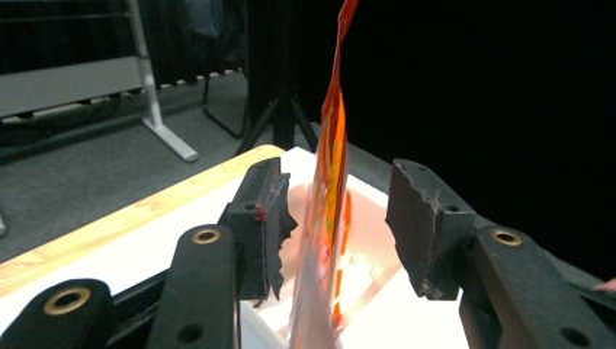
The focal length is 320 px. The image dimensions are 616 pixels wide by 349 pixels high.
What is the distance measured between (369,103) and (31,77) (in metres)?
1.44

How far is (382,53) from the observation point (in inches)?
48.49

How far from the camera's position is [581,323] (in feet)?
0.16

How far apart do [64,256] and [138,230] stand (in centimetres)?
8.1

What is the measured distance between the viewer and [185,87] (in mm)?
2191

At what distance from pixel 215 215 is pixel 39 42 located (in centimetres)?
171.3

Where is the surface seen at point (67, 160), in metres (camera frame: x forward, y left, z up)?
(1.431, 1.101, 0.065)

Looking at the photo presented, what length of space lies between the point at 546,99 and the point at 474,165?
322mm

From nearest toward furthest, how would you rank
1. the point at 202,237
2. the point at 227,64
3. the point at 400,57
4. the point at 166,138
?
the point at 202,237
the point at 400,57
the point at 166,138
the point at 227,64

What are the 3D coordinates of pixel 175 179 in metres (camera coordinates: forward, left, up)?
(1.395, 0.590, -0.021)

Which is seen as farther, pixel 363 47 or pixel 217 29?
pixel 217 29

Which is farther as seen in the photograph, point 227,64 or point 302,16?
point 227,64

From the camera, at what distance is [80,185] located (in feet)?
4.31

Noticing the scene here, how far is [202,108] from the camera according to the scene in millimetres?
1976

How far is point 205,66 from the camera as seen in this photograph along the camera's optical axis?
7.590ft

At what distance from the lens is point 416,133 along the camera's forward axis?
128.6 cm

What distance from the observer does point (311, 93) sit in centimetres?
160.7
